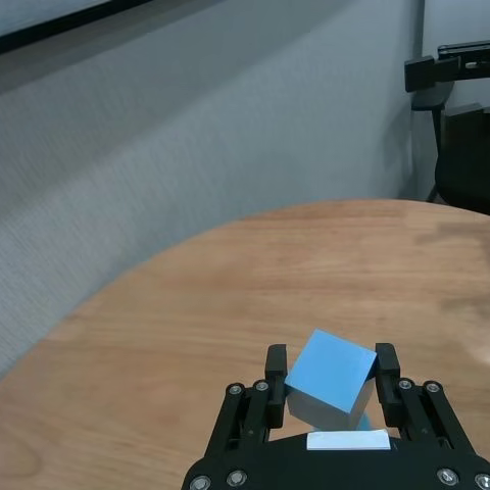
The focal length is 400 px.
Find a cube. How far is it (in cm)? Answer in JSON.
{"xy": [329, 383], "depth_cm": 15.1}
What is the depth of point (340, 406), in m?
0.14
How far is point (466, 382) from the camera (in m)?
0.28
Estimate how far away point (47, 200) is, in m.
0.39
